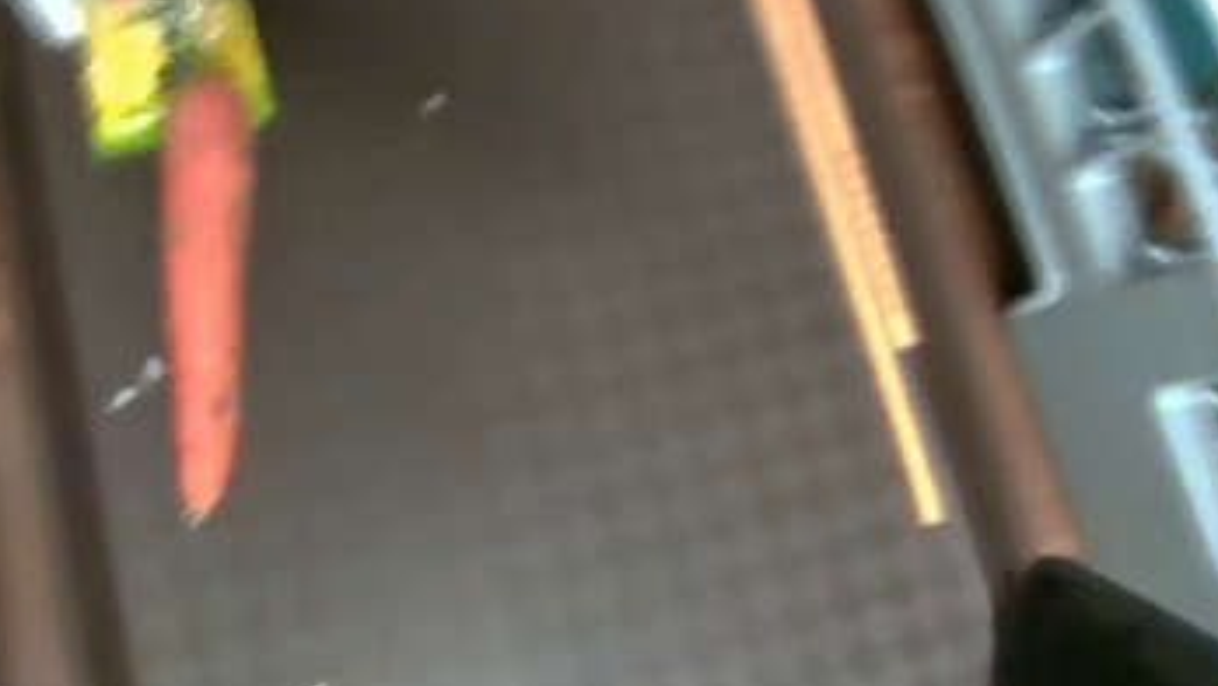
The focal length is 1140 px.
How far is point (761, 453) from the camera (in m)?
0.377
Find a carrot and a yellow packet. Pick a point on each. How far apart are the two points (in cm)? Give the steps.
Carrot: at (208, 138), depth ≈ 35.1 cm
Yellow packet: at (169, 8), depth ≈ 37.1 cm
Offset across the image ≈ 4.7 cm
Depth offset = 37.1 - 35.1 = 2.0 cm
Total distance = √(offset across the image² + depth offset²) = √(4.7² + 2.0²) = 5.1 cm
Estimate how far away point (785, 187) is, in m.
0.401
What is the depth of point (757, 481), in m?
0.375
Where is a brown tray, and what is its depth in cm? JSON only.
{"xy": [565, 607], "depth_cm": 35.7}
